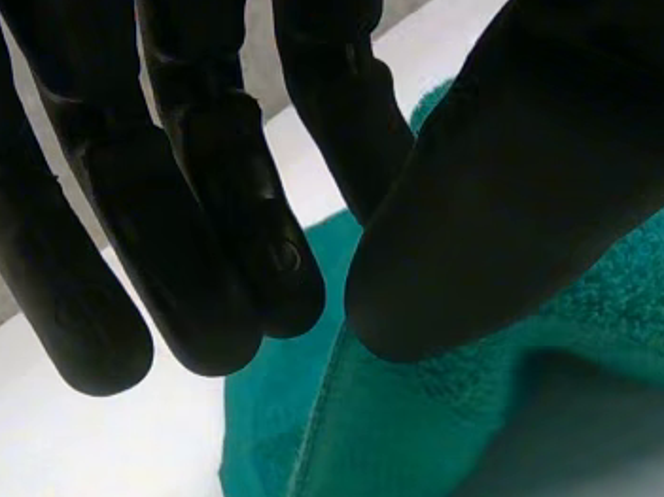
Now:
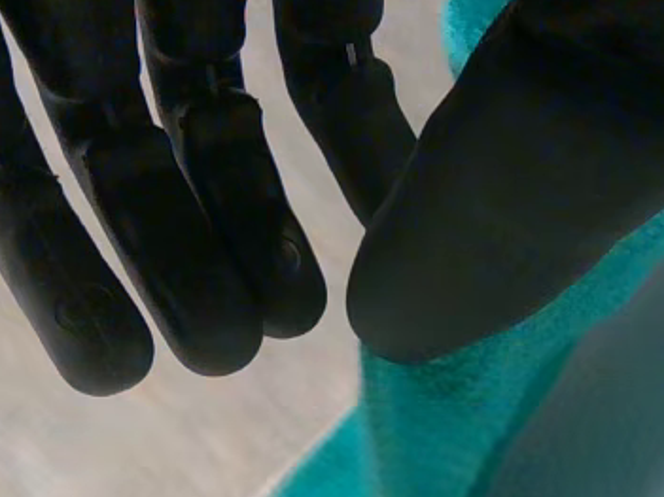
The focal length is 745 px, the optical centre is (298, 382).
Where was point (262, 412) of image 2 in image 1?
out of view
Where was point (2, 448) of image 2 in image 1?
out of view
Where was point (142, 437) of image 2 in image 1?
out of view
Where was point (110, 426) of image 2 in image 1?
out of view
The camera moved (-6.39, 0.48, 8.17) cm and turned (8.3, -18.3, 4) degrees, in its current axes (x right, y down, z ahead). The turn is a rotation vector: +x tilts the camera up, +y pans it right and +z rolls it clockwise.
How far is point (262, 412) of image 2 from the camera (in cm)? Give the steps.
In image 1: out of view, so can't triangulate
Depth ≈ 66.3 cm
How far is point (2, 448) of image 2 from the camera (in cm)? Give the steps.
In image 1: out of view, so can't triangulate
Depth ≈ 63.1 cm
